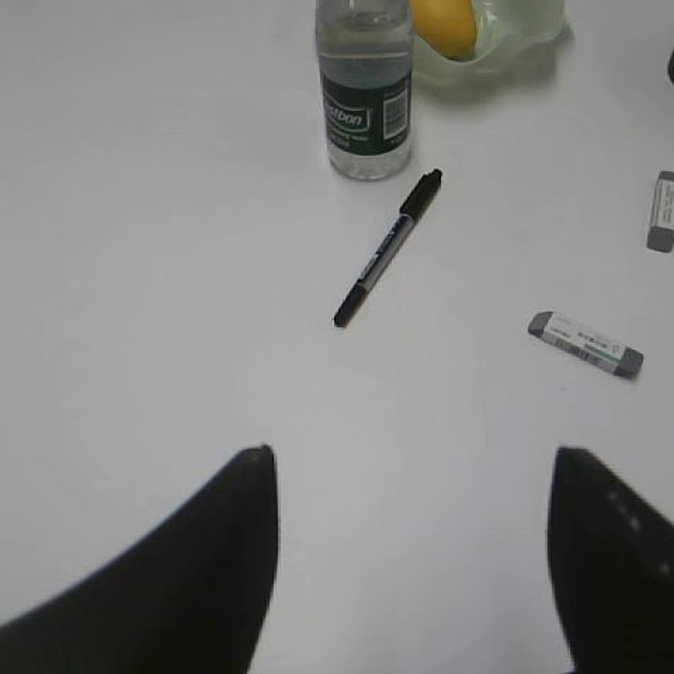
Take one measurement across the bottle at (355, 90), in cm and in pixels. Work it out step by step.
Physical size ≈ 5.6 cm
Opposite edges: (322, 90), (412, 90)
Size in pixels = 412 - 322 = 90 px
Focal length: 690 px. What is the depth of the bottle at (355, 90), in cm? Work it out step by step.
Depth = focal length × physical size / size in pixels = 690 × 5.6 / 90 = 42.9 cm
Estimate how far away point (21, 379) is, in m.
0.385
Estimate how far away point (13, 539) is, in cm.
33.4
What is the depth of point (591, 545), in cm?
9.7
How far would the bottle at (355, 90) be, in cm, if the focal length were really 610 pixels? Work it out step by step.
Depth = focal length × physical size / size in pixels = 610 × 5.6 / 90 = 38.0 cm
